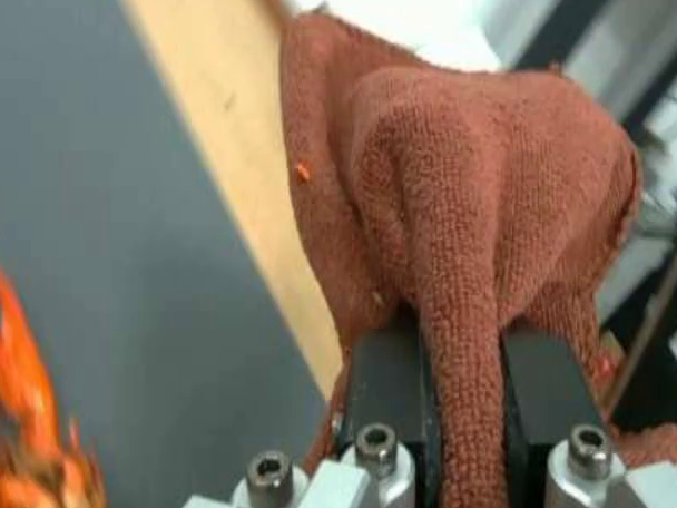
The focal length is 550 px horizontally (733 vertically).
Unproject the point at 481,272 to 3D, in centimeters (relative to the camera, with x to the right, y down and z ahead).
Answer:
(3.0, 0.3, 11.1)

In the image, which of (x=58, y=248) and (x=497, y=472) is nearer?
(x=497, y=472)

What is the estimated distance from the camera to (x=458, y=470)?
0.094 meters

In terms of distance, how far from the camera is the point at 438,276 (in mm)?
111

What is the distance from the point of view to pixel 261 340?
34.5 cm

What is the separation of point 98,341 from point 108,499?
65 millimetres

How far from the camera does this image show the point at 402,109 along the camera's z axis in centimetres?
12.5

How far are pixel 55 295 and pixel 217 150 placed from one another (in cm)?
18.0

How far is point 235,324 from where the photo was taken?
0.340 meters

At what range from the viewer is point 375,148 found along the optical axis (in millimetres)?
126

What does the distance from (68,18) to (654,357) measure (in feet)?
7.511

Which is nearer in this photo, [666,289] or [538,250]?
[538,250]

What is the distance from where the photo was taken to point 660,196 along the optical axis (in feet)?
5.182

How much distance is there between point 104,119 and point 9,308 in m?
0.152

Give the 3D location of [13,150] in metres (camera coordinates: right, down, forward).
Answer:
(-0.170, -0.040, 0.315)

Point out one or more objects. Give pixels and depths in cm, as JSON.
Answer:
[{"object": "soft rust-red towel", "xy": [473, 234], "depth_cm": 11.4}]

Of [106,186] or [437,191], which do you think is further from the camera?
[106,186]

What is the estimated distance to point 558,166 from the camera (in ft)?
0.437
